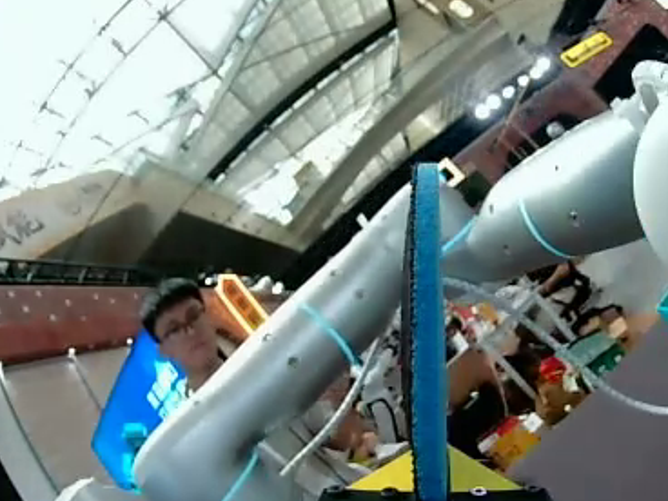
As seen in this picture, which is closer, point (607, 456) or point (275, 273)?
point (607, 456)

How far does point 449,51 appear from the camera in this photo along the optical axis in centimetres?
590.6

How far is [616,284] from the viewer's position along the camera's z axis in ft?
9.36

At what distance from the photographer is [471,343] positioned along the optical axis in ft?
8.24

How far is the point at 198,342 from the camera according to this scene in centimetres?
91.3

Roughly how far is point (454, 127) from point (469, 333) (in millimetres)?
5400

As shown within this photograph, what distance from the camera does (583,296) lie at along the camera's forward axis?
96.51 inches

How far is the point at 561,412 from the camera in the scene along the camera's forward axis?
1767 mm

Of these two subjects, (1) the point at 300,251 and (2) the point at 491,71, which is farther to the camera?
(1) the point at 300,251

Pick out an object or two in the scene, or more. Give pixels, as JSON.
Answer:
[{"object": "insole", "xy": [425, 338]}]

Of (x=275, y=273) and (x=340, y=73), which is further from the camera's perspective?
(x=275, y=273)

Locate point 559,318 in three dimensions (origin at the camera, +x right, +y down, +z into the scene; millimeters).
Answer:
(1539, 444, 2266)

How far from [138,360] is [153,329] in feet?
1.71

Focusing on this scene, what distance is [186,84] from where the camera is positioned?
446.6cm

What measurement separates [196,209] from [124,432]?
4.83 m

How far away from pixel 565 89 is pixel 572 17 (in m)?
1.41

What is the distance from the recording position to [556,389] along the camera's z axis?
1877 mm

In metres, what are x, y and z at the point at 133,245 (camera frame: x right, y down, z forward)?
(-2.940, -0.174, 5.023)
